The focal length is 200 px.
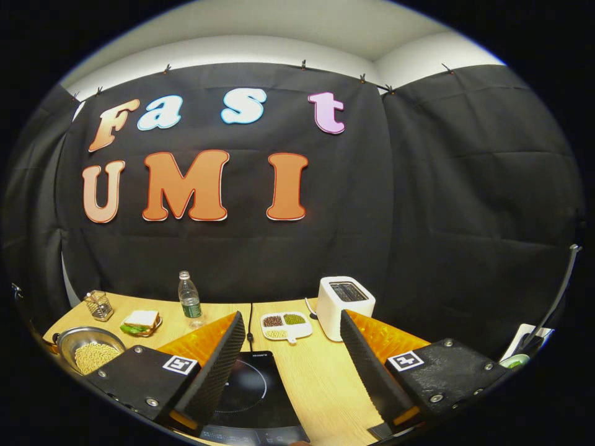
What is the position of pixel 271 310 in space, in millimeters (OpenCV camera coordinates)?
(-93, 356, 648)

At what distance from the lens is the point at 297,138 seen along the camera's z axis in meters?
0.795

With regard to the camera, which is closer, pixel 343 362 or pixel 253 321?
pixel 343 362

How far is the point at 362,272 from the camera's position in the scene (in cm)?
91.3

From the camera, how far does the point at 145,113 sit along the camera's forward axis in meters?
0.582

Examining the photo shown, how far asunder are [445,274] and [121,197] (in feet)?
4.779

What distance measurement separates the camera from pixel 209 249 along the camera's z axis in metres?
0.722

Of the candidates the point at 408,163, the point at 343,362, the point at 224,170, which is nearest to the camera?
the point at 343,362

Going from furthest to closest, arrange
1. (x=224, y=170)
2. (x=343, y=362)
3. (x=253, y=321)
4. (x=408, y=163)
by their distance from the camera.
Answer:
(x=408, y=163), (x=224, y=170), (x=253, y=321), (x=343, y=362)

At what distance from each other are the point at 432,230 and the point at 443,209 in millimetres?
119

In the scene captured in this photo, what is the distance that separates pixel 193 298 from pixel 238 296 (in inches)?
11.80

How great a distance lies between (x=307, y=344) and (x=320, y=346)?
36 mm

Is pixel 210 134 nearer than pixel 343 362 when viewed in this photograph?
No

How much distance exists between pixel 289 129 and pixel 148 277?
96.5 centimetres

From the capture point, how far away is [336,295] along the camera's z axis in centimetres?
46.4

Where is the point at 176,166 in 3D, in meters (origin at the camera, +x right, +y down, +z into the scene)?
(-0.472, -0.256, 0.649)

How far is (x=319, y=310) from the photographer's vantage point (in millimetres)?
564

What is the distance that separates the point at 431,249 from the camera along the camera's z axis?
75.5 centimetres

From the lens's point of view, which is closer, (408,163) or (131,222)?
(131,222)

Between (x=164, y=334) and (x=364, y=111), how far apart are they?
1438mm

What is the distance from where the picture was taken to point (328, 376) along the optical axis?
31.6cm

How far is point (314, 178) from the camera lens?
2.701 ft

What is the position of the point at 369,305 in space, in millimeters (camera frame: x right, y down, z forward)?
(175, 224, 417)
